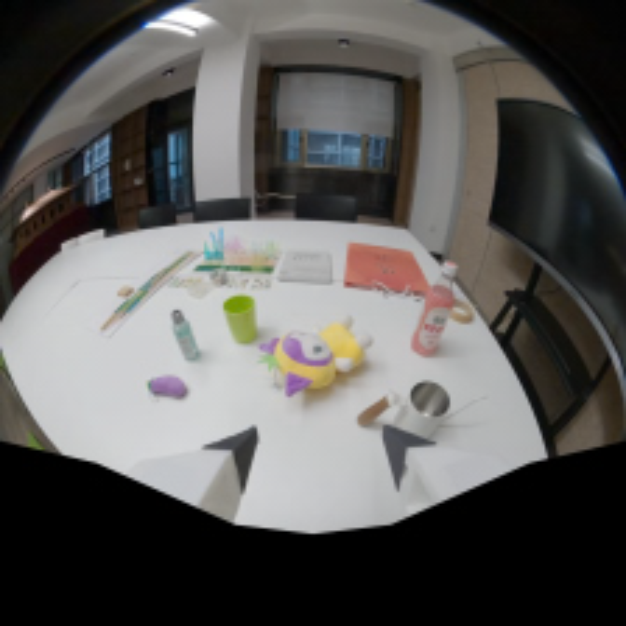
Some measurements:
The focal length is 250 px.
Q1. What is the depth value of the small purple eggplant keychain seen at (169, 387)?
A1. The camera is 39 cm from the small purple eggplant keychain seen at (169, 387).

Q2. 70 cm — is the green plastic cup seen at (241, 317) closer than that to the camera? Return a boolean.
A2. true

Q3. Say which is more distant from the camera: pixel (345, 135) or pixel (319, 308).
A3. Probably pixel (345, 135).

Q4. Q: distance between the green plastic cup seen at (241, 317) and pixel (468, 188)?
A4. Straight line: 278 cm.

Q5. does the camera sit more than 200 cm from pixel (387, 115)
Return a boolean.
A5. true

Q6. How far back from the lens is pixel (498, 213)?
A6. The camera is 118 cm from pixel (498, 213).

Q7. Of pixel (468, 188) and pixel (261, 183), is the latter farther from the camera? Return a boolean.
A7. true

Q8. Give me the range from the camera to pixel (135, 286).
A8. Somewhere near 74 cm.

